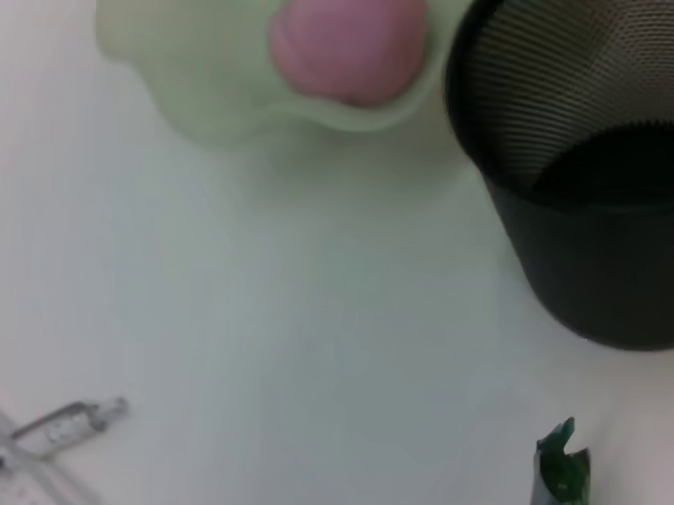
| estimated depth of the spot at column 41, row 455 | 316mm |
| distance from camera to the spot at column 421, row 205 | 297mm |
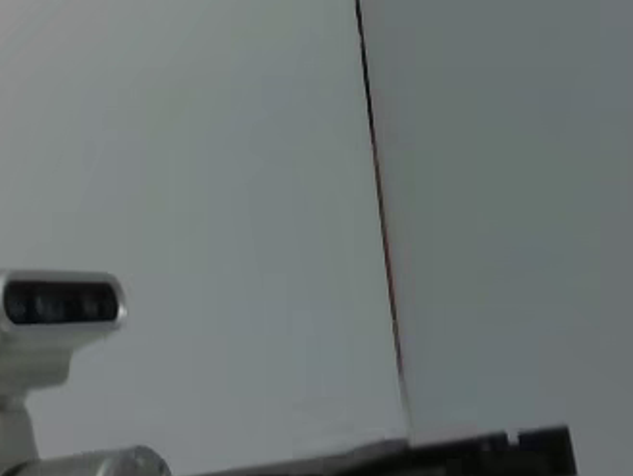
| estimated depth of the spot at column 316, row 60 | 942mm |
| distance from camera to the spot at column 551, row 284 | 765mm |
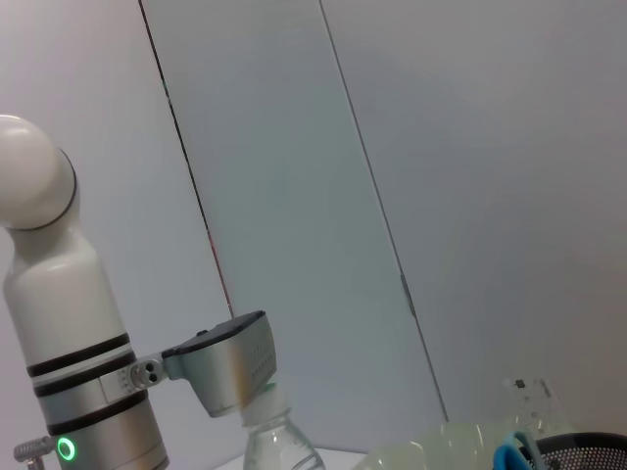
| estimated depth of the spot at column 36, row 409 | 772mm |
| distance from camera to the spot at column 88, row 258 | 347mm |
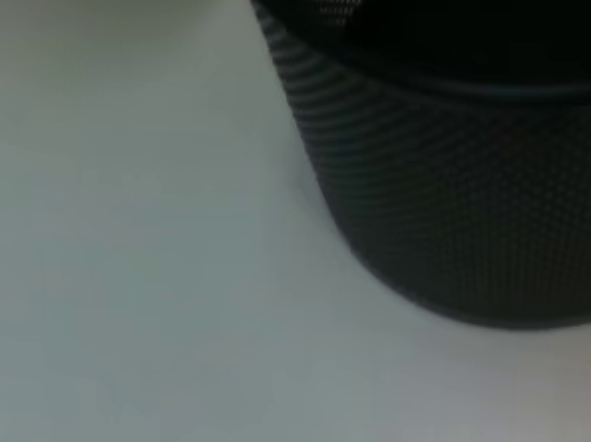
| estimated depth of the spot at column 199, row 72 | 254mm |
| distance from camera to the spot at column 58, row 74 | 259mm |
